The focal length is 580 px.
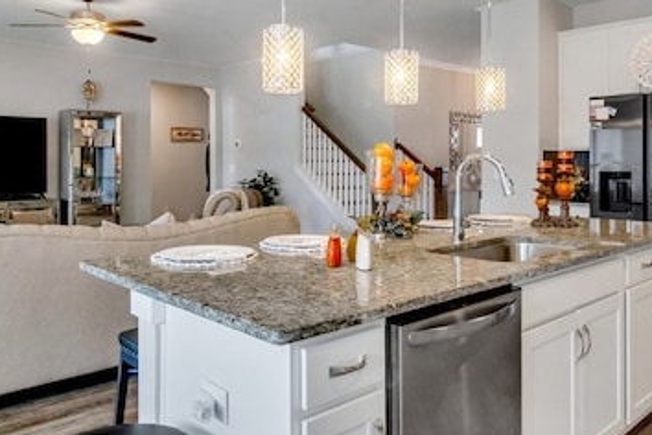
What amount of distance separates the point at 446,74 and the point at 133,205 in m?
5.00

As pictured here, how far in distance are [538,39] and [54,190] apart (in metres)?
5.83

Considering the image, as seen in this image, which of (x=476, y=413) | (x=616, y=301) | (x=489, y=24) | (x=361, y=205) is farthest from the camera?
(x=361, y=205)

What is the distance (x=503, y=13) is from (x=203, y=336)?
4550 mm

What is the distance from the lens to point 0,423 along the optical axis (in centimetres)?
296

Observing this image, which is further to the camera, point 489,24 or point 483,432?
point 489,24

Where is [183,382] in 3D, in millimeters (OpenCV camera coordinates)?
(-422, 480, 1782)

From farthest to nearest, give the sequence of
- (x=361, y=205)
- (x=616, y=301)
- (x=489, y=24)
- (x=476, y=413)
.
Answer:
(x=361, y=205) > (x=489, y=24) > (x=616, y=301) > (x=476, y=413)

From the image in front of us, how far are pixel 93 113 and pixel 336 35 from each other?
10.2 feet

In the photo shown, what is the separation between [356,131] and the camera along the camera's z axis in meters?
8.72

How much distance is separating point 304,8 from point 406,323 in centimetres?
436

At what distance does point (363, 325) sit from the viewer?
59.5 inches

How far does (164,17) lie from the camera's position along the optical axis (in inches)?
223

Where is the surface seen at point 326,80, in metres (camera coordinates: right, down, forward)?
(0.02, -2.19, 9.01)

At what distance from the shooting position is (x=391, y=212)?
2.77 m

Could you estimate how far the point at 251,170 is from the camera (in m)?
8.28

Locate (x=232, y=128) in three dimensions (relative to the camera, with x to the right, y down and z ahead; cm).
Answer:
(-139, -135, 857)

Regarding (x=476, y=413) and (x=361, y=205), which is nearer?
(x=476, y=413)

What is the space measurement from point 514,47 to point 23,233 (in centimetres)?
416

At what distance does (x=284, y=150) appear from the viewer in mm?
7751

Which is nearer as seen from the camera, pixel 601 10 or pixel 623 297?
pixel 623 297

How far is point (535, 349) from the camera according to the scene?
2059 millimetres

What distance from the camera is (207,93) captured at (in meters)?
9.49
